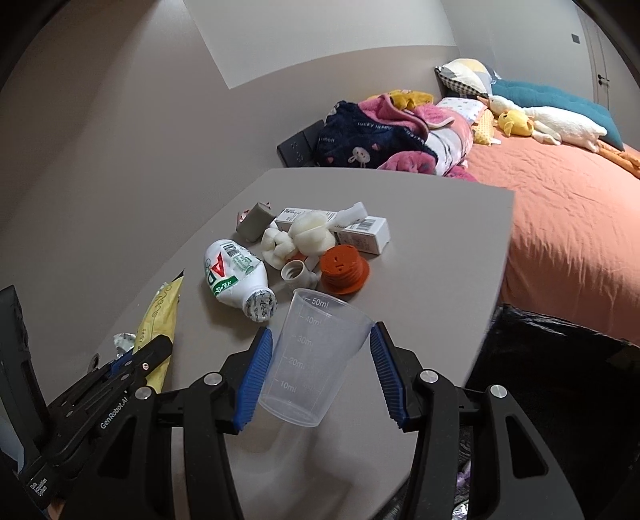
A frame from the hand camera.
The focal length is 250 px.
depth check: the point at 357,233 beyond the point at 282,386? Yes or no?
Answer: Yes
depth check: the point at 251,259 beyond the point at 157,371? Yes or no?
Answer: Yes
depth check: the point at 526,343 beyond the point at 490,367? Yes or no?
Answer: No
